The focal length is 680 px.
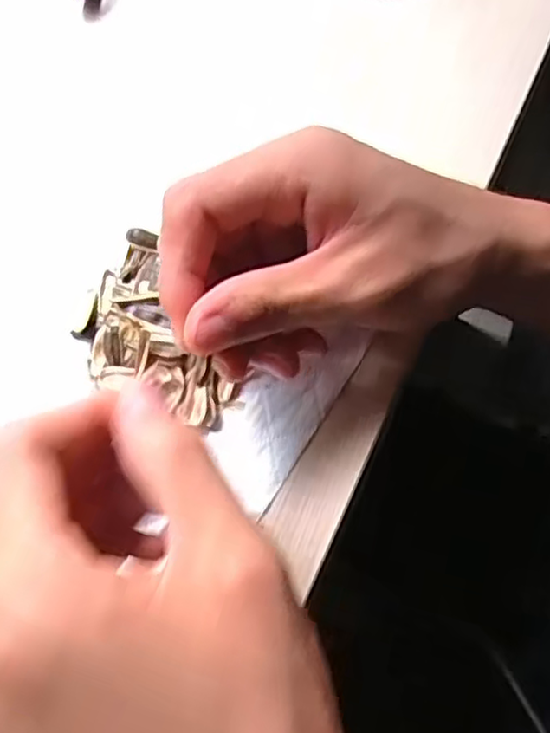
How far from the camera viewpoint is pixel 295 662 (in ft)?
0.486

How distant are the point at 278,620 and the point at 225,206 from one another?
0.116 m

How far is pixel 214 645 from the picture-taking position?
14.3 cm

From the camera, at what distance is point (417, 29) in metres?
0.357

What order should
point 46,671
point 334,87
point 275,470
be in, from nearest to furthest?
point 46,671, point 275,470, point 334,87

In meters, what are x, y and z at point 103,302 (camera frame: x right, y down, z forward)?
(-0.068, -0.026, 0.269)

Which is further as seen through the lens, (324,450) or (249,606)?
(324,450)

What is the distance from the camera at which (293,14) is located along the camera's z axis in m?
0.365

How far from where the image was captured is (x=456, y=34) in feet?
1.179

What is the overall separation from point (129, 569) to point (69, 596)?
0.044ft

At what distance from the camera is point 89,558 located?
0.149m

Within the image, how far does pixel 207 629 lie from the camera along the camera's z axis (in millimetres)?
143

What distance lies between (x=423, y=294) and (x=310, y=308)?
3.8 cm

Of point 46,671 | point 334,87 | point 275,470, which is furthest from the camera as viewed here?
point 334,87

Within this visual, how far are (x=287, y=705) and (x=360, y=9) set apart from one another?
1.082 feet

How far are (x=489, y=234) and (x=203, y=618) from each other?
14.5cm

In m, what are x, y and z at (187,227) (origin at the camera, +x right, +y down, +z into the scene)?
(-0.026, -0.041, 0.199)

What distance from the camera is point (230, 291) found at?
0.663 feet

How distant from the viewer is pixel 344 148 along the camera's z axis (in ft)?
0.670

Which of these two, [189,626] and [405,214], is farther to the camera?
[405,214]

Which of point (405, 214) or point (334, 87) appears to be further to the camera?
point (334, 87)

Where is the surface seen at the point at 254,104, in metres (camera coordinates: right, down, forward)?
(-0.013, -0.170, 0.430)

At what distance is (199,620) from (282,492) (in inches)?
4.07
